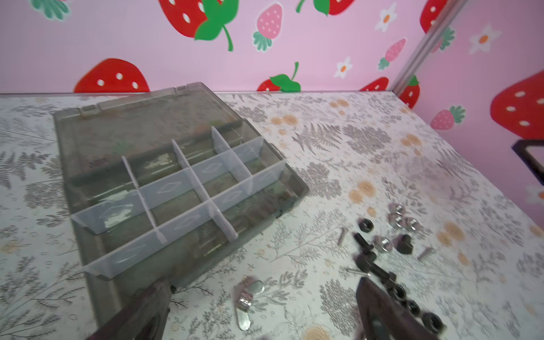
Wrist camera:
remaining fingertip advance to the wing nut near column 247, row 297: 9.4 cm.
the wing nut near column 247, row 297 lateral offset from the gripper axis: 2.5 cm left.
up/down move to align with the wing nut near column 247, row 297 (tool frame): 16.0 cm down.
